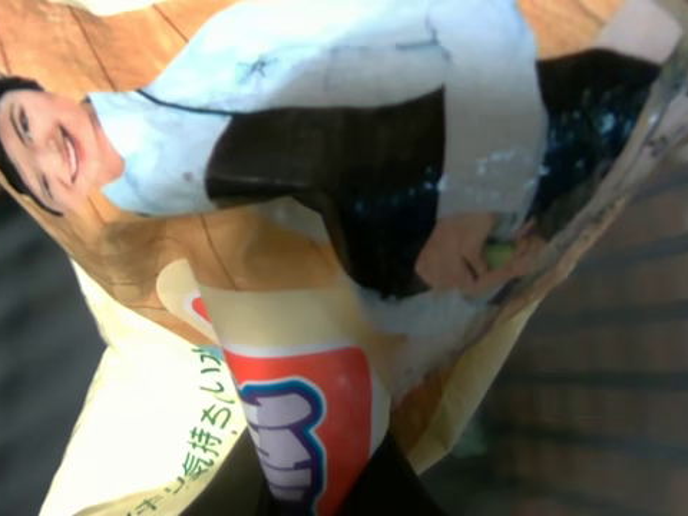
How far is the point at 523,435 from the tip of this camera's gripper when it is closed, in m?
0.271

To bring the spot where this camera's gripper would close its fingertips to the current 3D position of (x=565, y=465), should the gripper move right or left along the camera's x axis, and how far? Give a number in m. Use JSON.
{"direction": "right", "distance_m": 0.143}

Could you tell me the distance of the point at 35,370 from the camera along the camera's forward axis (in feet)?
0.801

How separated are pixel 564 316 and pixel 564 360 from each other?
28 millimetres

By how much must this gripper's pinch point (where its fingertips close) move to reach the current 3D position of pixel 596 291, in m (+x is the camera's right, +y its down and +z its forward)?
(0.156, -0.014, 0.189)

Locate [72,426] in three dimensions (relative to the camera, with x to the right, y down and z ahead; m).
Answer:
(-0.152, 0.094, 0.246)

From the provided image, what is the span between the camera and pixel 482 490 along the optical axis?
0.336 m

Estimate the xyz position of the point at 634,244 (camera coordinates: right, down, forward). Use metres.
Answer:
(0.157, -0.007, 0.264)

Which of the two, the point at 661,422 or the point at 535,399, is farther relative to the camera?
the point at 535,399

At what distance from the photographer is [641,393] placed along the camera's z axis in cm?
26.1

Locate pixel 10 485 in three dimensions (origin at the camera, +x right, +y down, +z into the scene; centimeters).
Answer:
(-17.6, 12.0, 22.9)

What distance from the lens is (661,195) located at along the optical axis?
0.251 metres

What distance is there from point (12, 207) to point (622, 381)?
1.172 feet

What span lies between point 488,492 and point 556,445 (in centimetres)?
6.8

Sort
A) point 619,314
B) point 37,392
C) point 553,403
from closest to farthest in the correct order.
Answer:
point 37,392 < point 619,314 < point 553,403

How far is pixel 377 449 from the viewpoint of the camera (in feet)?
0.224

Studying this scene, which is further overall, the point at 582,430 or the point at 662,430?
the point at 582,430

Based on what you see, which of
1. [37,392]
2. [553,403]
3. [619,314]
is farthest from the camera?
[553,403]

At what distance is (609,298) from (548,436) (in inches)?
3.79

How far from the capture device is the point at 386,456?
6.9 cm

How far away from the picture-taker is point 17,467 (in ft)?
0.761

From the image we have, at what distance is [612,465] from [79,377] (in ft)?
1.001

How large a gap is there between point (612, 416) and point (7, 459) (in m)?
0.332

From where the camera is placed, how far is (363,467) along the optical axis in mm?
65

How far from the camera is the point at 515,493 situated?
0.318m

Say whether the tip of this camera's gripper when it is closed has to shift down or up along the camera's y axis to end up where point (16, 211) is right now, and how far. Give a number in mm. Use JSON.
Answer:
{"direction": "up", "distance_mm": 61}

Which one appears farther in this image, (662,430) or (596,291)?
(596,291)
